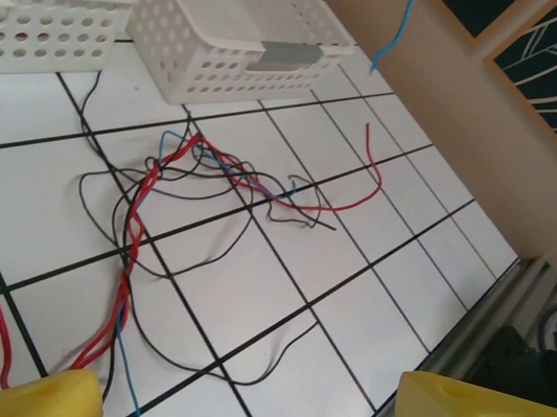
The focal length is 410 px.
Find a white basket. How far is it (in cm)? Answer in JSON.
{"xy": [213, 44], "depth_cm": 31.5}
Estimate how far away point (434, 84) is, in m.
0.647
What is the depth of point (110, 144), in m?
0.326
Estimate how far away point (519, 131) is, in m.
0.586
